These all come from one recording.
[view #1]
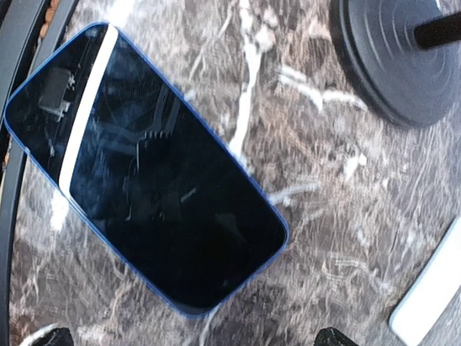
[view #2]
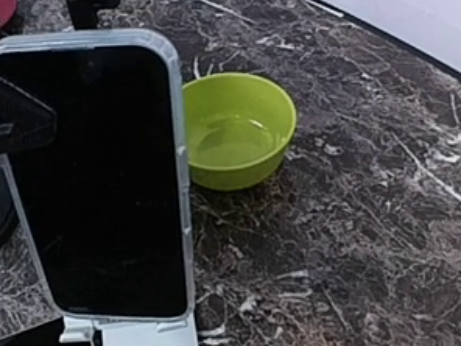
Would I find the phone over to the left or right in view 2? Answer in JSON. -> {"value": "left"}
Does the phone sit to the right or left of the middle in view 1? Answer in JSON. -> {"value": "left"}
